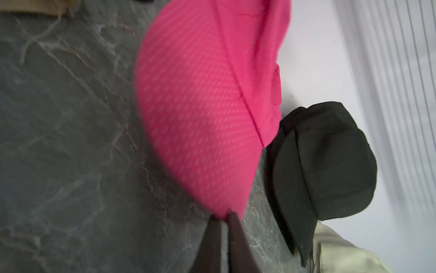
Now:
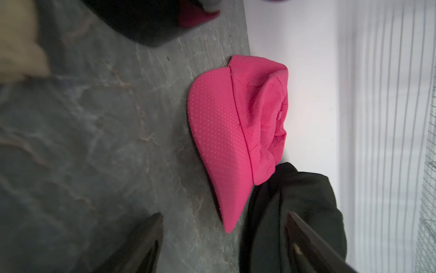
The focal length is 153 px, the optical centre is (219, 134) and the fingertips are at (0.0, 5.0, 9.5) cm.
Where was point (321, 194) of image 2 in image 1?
[336, 118]
